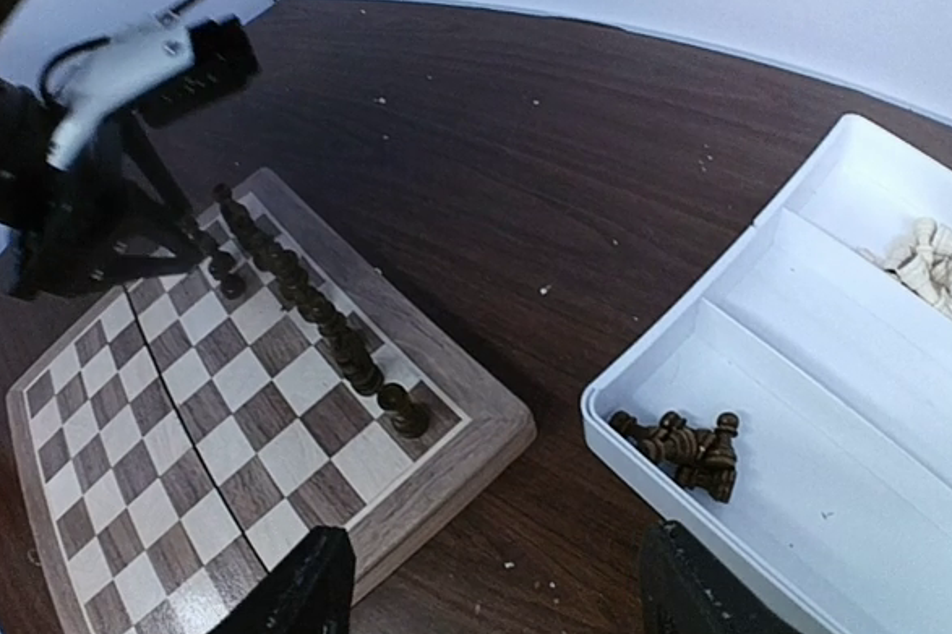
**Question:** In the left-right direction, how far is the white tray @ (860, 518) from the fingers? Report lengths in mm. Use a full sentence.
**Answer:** The side offset from the fingertips to the white tray works out to 170 millimetres to the right.

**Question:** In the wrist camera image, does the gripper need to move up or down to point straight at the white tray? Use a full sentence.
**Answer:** The gripper, to aim squarely at the white tray, must move in the image down.

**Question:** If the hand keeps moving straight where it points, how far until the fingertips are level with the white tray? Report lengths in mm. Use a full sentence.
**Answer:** To be level with the white tray, the gripper must still advance 69 millimetres.

